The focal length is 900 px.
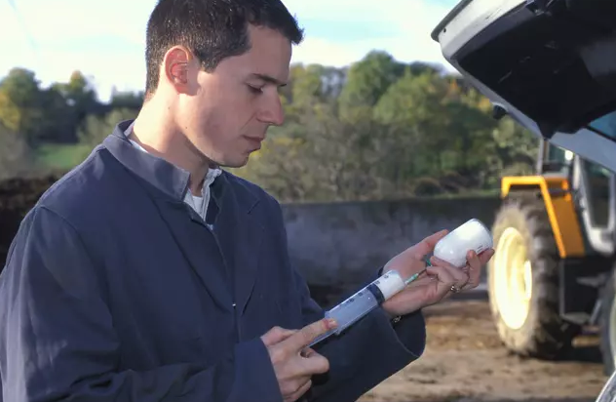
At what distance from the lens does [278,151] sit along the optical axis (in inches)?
458

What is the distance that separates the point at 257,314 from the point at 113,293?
294mm

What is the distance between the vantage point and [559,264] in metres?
6.62

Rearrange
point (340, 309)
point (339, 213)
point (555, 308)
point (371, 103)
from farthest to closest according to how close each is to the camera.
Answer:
point (371, 103)
point (339, 213)
point (555, 308)
point (340, 309)

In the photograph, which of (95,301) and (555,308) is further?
(555,308)

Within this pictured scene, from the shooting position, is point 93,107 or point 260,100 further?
point 93,107

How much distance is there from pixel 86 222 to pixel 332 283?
9.47 meters

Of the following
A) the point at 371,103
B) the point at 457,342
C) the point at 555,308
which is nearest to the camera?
the point at 555,308

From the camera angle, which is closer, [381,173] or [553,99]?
[553,99]

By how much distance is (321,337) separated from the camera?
155 cm

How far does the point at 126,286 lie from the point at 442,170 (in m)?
11.5

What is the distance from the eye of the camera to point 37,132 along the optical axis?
39.4ft

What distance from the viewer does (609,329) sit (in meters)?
5.66

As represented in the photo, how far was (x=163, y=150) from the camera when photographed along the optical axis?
1.53 m

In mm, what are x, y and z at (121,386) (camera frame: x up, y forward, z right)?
(-267, 1293, -269)

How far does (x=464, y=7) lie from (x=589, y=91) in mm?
390

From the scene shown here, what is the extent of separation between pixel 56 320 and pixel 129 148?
35 centimetres

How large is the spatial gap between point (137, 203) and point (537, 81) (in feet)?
2.99

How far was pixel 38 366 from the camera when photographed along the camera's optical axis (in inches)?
49.3

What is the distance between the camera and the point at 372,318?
1.72m

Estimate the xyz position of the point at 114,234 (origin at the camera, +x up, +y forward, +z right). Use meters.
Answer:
(-0.05, 1.38, -0.30)

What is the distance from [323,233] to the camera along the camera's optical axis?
10816 mm

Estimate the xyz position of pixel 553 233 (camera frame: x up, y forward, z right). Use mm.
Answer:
(-244, 6721, 1830)
